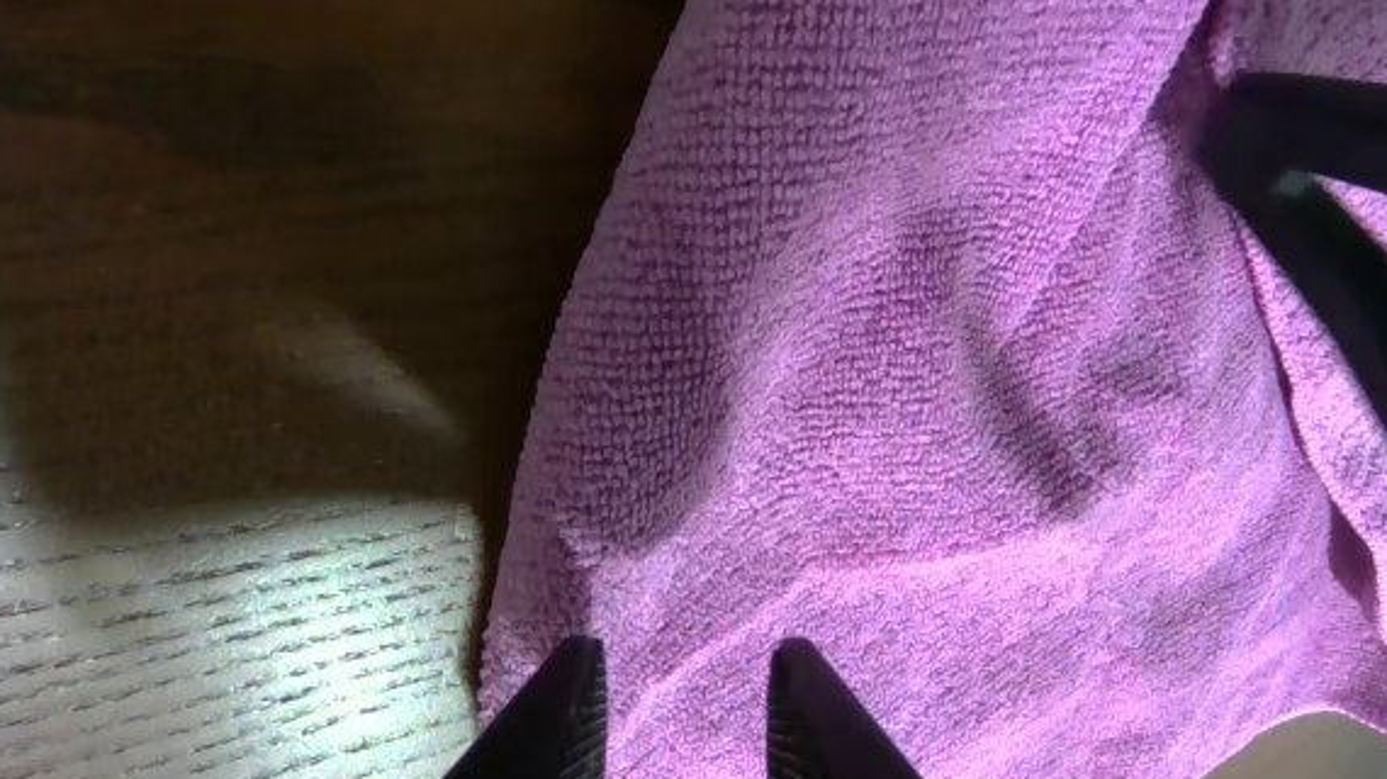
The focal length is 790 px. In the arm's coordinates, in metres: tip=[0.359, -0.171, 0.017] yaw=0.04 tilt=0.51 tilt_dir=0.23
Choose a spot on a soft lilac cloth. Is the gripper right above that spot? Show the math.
Soft lilac cloth: pixel (957, 434)
Where the gripper would land: (616, 603)
Gap right in the picture ≈ 0.062 m
Gap up in the picture ≈ 0.014 m
Picture right, in the arm's axes = (cos(yaw), sin(yaw)) = (cos(0.04), sin(0.04)) = (0.999, 0.040)
Picture up, in the arm's axes = (-sin(yaw), cos(yaw)) = (-0.040, 0.999)
Move = gap right × picture right + gap up × picture up = 0.062 × (0.999, 0.040) + 0.014 × (-0.040, 0.999) = (0.061, 0.016) m
Goal = tip + move = (0.359, -0.171) + (0.061, 0.016) = (0.420, -0.155) m
Distance to move = √(0.061² + 0.016²) = 0.063 m
Lined up (within 0.02 m)? 0.063 ≥ 0.02, so no
